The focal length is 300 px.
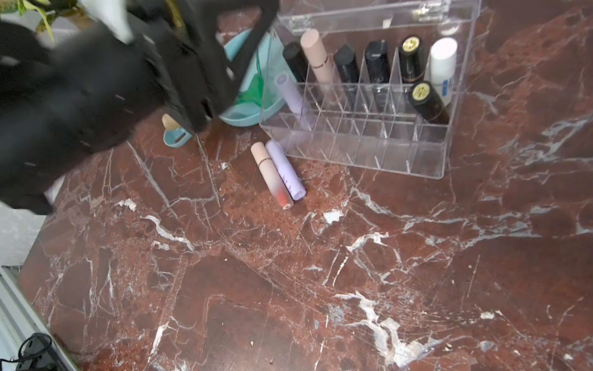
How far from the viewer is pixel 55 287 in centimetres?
47.9

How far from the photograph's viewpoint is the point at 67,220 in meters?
0.53

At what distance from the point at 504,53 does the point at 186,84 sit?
0.31 meters

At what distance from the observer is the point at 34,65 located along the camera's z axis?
0.513 feet

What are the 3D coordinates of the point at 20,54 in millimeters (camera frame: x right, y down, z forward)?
(-136, -60, 144)

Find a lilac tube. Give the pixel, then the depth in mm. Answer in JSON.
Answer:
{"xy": [288, 95], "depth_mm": 325}

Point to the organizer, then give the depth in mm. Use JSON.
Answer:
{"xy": [365, 153], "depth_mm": 339}

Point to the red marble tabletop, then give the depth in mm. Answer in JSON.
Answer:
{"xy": [318, 299], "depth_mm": 307}

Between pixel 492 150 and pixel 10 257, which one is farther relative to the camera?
pixel 10 257

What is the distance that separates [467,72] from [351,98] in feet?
0.38

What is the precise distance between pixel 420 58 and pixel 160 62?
21.2 centimetres

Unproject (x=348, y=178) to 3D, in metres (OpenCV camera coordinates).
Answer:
(0.056, -0.006, 0.341)

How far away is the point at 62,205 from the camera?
0.55m

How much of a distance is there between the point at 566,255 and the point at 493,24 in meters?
0.22

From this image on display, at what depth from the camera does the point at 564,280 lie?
24.5cm

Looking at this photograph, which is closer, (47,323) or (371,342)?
(371,342)

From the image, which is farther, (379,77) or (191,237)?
(191,237)

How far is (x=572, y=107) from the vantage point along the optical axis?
28.5 cm

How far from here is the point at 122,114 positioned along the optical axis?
0.18m

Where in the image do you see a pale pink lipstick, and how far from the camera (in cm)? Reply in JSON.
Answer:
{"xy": [271, 174], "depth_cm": 36.1}

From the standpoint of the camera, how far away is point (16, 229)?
0.57m
